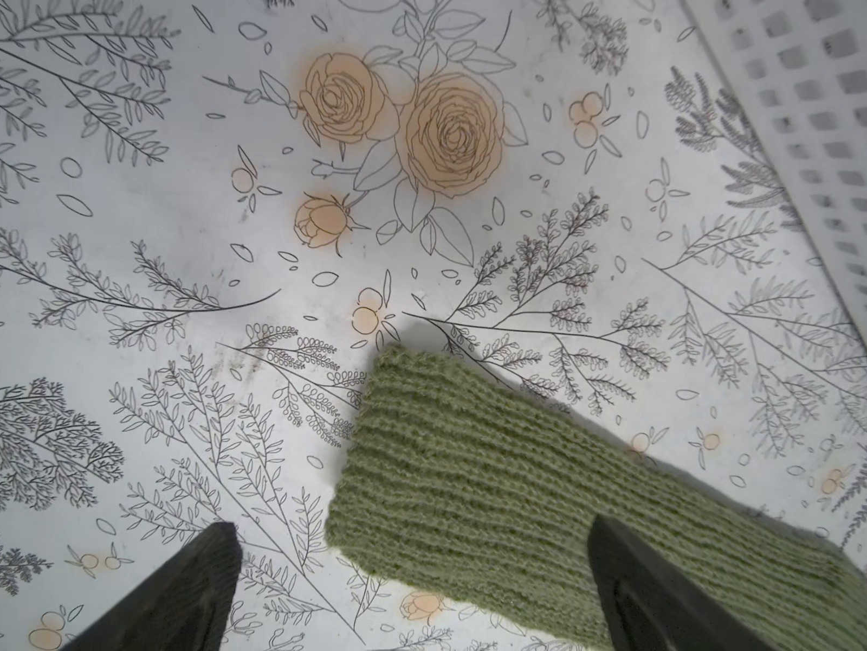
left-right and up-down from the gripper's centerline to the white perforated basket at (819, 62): right by 11.7 cm, up by 10.4 cm
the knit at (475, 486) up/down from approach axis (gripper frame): down by 4.1 cm
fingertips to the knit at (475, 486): 7.1 cm
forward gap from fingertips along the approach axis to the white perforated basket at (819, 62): 6.3 cm
